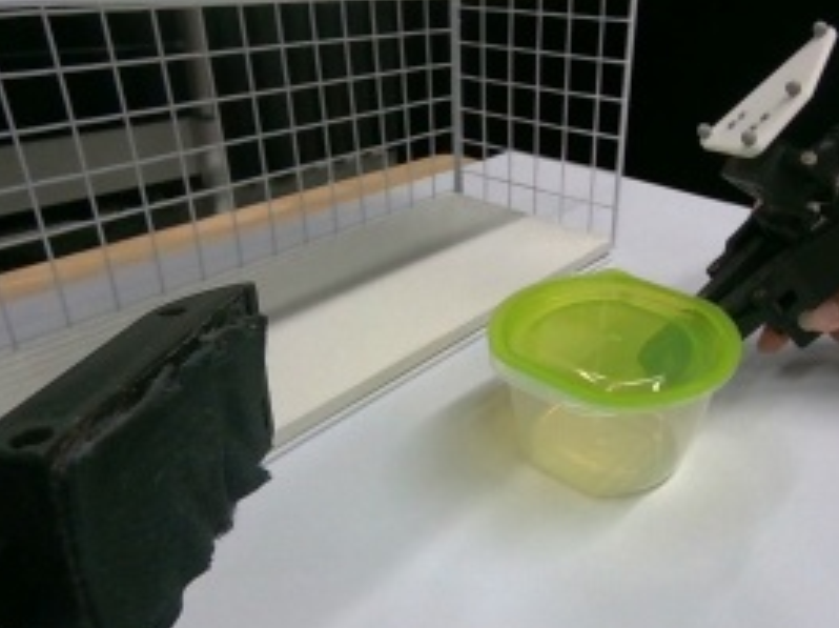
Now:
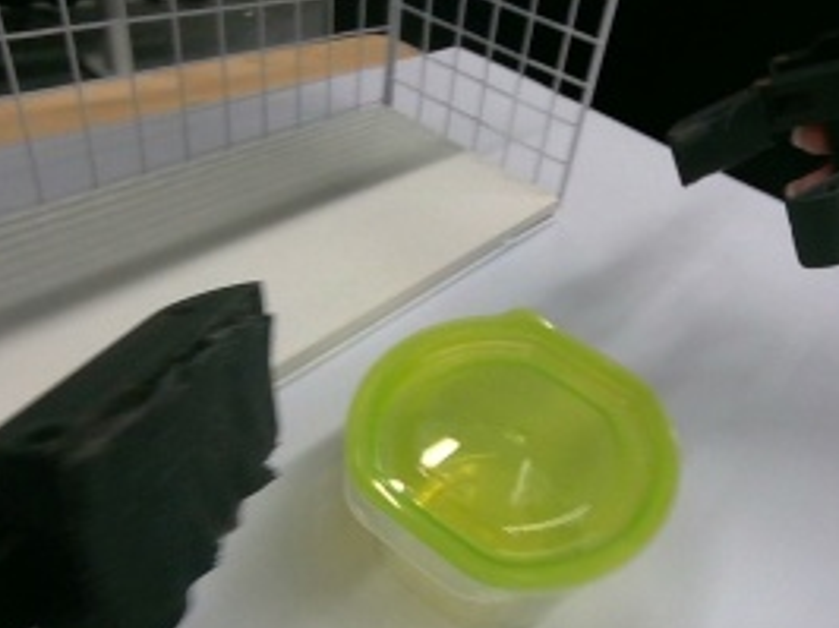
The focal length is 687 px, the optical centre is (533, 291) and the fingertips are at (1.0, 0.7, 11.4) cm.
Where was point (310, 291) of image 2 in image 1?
[411, 317]
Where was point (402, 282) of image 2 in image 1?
[486, 304]
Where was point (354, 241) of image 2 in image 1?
[443, 282]
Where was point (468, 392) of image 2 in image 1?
[574, 319]
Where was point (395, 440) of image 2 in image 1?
[526, 347]
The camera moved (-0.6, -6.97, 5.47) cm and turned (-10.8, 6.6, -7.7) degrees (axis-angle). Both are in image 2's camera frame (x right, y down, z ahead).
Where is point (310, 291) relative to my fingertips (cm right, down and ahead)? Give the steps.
Same point in image 1: (411, 317)
Lens distortion: small
Without the rotation = (411, 317) rotated by (10.8, -6.6, 7.7) degrees = (332, 163)
Shift in y = 163 - 291 = -128 px
Pixels from centre = 163 - 291 = -128 px
Depth = (focal length * move down - pixels from centre * move ahead) / shift = (687 * (-6.97) - (-128) * 5.47) / (-128) = (-4788.39 - (-700.16)) / (-128) = -4088.23 / (-128) = 31.9 cm
Right of the camera = (x - centre x) * depth / focal length = (310 - 533) * 31.9 / 687 = -10.4 cm
Down from the camera = (y - centre y) * depth / focal length = (291 - 291) * 31.9 / 687 = 0.0 cm
Offset = (right, down, depth) - fingertips = (-10.4, 0.0, 31.9) - (1.0, 0.7, 11.4) = (-11.4, -0.7, 20.5) cm
Between the fingers? no
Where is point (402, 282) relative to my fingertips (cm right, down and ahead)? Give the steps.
Same point in image 1: (486, 304)
Lens distortion: small
Without the rotation = (486, 304) rotated by (10.8, -6.6, 7.7) degrees = (412, 161)
Shift in y = 161 - 282 = -121 px
Pixels from centre = 161 - 291 = -130 px
Depth = (focal length * move down - pixels from centre * move ahead) / shift = (687 * (-6.97) - (-130) * 5.47) / (-121) = (-4788.39 - (-711.1)) / (-121) = -4077.29 / (-121) = 33.7 cm
Right of the camera = (x - centre x) * depth / focal length = (402 - 533) * 33.7 / 687 = -6.4 cm
Down from the camera = (y - centre y) * depth / focal length = (282 - 291) * 33.7 / 687 = -0.4 cm
Offset = (right, down, depth) - fingertips = (-6.4, -0.4, 33.7) - (1.0, 0.7, 11.4) = (-7.4, -1.1, 22.3) cm
Between the fingers? no
